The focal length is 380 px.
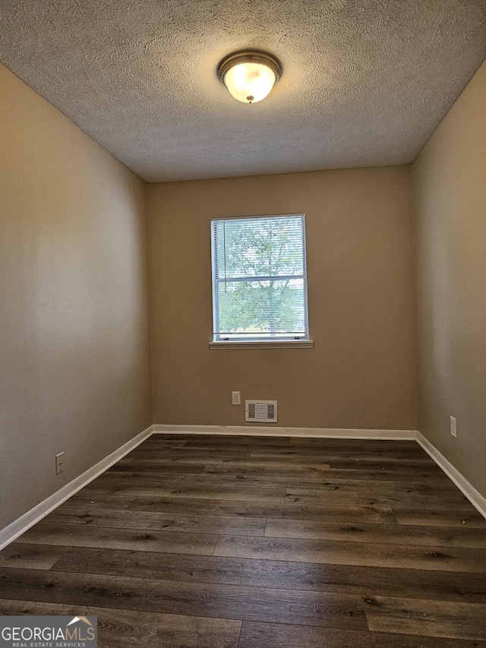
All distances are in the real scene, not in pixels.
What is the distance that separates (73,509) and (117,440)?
2.89ft

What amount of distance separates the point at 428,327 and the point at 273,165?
2009 millimetres

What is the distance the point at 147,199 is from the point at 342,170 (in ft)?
6.52

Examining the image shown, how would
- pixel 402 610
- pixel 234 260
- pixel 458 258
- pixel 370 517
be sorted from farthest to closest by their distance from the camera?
pixel 234 260
pixel 458 258
pixel 370 517
pixel 402 610

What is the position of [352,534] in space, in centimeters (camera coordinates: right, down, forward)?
(58, 111, 200)

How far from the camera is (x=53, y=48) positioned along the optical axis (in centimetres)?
195

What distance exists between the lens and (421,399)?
3424 mm

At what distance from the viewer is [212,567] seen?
1757mm

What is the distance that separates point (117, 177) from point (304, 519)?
305 centimetres

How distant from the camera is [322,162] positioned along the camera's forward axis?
11.5ft

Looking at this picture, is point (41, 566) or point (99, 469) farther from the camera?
point (99, 469)

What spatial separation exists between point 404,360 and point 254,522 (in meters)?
2.19

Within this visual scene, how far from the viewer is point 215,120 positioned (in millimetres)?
2707

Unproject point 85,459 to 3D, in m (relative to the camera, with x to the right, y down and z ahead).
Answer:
(-1.14, 0.98, 2.75)

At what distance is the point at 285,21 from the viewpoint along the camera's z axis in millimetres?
1819

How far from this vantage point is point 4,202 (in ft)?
6.74

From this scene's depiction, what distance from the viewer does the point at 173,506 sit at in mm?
2357

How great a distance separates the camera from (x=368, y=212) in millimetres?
3637

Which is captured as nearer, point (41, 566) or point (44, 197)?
point (41, 566)

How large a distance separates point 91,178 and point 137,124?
0.55 metres

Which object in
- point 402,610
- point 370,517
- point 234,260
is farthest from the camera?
point 234,260

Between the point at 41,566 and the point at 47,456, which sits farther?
the point at 47,456

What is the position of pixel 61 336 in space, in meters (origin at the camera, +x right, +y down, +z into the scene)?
(-1.20, 0.09, 2.51)
